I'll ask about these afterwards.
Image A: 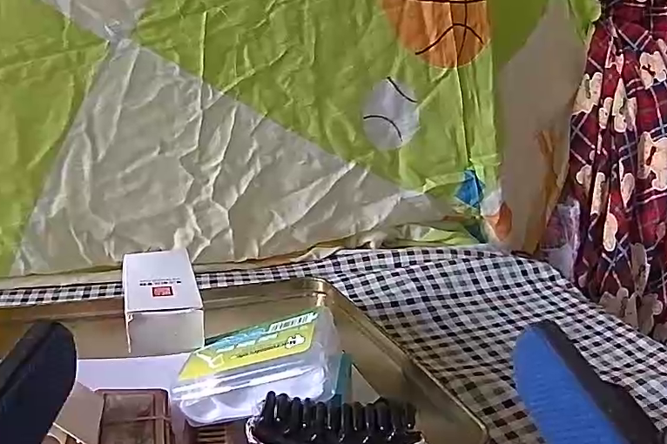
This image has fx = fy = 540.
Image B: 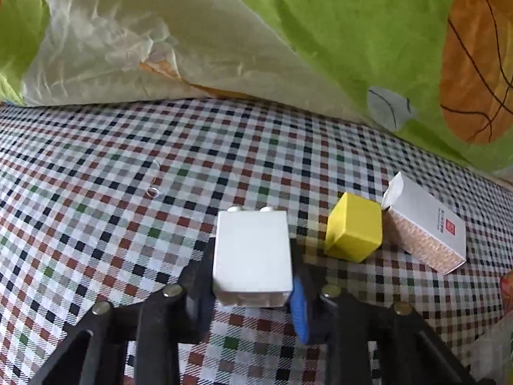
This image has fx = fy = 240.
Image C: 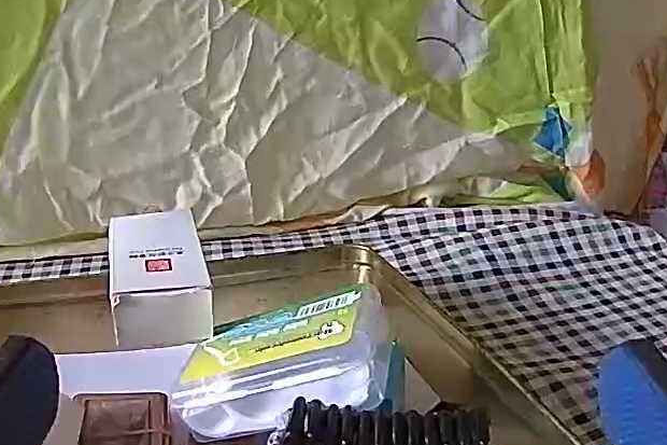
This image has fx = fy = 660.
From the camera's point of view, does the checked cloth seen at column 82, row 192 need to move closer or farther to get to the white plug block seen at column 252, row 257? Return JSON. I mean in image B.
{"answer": "closer"}
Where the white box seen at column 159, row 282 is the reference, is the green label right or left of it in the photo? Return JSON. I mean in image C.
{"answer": "right"}
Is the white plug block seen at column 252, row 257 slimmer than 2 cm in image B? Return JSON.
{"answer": false}
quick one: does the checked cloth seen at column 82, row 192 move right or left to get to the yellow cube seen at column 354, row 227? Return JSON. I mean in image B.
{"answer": "right"}
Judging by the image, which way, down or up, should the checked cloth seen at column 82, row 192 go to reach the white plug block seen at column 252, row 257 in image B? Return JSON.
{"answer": "down"}
